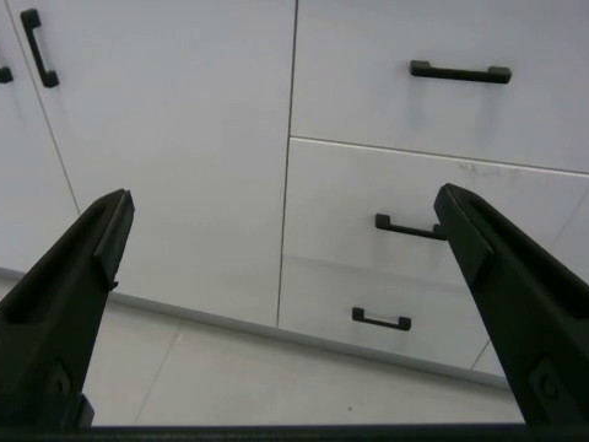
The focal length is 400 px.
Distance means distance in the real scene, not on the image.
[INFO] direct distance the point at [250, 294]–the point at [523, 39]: 53.0 centimeters
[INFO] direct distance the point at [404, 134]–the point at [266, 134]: 17.2 centimeters
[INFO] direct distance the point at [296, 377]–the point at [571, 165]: 57.1 centimeters
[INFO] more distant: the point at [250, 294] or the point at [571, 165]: the point at [250, 294]
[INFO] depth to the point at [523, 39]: 43.5 centimeters
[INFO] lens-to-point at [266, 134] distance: 53.1 centimeters
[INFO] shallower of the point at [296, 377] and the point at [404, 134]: the point at [404, 134]
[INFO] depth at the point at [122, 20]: 47.3 centimeters
